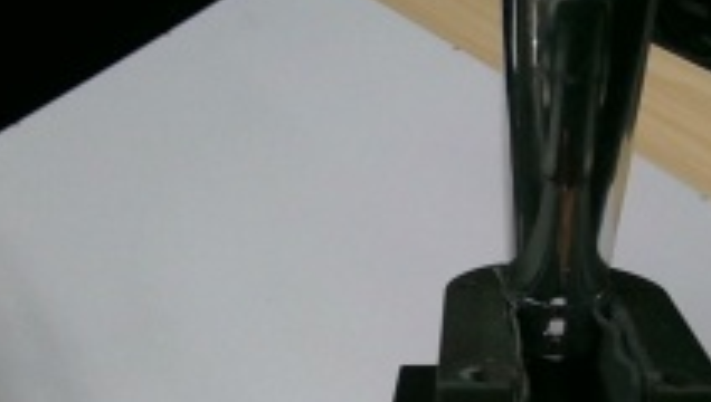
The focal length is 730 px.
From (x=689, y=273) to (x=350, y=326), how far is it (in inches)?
6.56

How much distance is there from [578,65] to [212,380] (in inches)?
12.89

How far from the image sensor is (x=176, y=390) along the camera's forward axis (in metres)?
0.37

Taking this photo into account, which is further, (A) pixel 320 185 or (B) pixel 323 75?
(B) pixel 323 75

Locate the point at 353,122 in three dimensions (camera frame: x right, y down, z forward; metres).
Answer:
(0.001, -0.048, 0.465)

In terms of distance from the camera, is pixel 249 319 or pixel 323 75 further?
pixel 323 75

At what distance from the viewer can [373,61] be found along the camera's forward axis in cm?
49.9

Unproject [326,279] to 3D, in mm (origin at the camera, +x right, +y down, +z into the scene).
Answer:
(-14, 42, 389)

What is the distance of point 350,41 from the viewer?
52.1 centimetres

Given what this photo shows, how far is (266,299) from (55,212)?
0.587 feet

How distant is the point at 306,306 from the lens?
0.38m

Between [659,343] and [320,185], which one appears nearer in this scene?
[659,343]

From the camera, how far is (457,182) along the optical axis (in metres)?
0.41

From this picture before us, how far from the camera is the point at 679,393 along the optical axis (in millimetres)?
67

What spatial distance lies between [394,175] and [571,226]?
342 millimetres

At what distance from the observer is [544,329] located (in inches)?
3.47

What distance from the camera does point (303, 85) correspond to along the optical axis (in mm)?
504

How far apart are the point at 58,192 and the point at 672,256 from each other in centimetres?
38.3

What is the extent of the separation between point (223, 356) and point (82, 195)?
0.18 m

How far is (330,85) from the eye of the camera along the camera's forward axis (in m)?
0.49

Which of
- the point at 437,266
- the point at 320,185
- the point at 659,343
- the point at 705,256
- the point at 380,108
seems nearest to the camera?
the point at 659,343

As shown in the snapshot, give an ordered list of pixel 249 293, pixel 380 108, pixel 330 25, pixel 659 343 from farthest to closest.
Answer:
pixel 330 25
pixel 380 108
pixel 249 293
pixel 659 343

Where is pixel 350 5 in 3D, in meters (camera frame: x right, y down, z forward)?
(-0.001, -0.141, 0.550)
